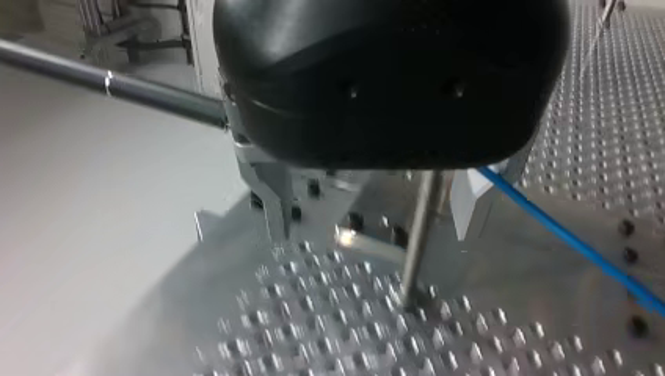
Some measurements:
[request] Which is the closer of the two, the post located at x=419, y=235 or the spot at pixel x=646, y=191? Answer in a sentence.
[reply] The post located at x=419, y=235 is closer to the camera.
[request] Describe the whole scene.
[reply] A rounded black gripper body with grey fingers hangs over a shiny metal plate covered in rows of small bumps. A thin metal post stands near the fingers, a blue cable or rod stretches off to the right, and a dark rod extends to the left. A plain pale surface fills much of the left side.
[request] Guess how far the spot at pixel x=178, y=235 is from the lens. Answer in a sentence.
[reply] The depth is 1303 mm.
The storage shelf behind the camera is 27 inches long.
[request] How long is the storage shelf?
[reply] 27 inches
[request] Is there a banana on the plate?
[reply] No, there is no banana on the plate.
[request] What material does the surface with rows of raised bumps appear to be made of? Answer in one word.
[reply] Metal
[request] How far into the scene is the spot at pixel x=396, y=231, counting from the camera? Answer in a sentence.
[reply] It's 310 mm away.
